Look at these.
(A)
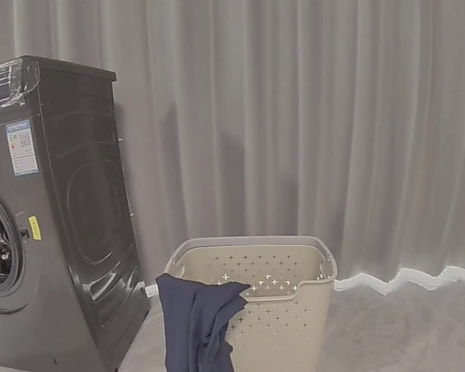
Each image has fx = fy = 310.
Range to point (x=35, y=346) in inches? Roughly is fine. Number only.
28
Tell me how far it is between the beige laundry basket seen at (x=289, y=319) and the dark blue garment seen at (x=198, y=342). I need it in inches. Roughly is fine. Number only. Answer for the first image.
8
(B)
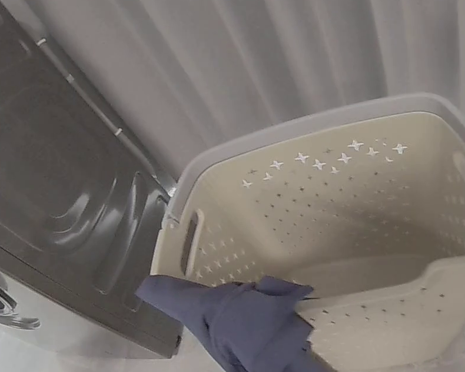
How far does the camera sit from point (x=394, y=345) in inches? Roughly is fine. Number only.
13
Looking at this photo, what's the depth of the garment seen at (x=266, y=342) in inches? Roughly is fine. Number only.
9
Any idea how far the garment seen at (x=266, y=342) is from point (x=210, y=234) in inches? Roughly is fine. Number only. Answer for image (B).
10
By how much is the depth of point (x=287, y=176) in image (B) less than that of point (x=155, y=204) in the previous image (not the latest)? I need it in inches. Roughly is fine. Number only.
29
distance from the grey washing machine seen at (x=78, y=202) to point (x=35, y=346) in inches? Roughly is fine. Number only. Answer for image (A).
18
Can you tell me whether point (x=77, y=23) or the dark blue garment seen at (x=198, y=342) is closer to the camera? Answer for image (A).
dark blue garment seen at (x=198, y=342)
